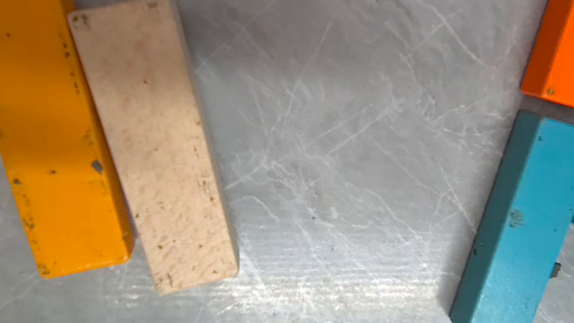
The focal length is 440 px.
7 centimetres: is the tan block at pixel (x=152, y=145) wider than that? No
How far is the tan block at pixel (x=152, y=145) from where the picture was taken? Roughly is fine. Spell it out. Fourteen centimetres
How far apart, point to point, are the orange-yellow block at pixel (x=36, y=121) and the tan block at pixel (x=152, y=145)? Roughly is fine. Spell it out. Three centimetres
